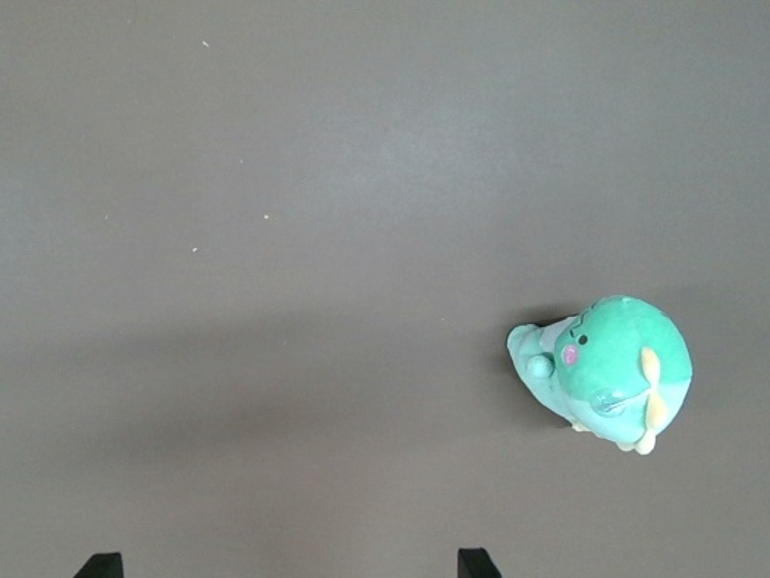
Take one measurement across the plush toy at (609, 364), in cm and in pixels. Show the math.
Physical size ≈ 13.2 cm
Edges: (551, 324), (676, 410)
Size in the image = sqrt((676 - 551)^2 + (410 - 324)^2) = 152 px
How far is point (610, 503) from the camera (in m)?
0.658
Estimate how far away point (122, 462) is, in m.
0.656
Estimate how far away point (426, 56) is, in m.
0.555
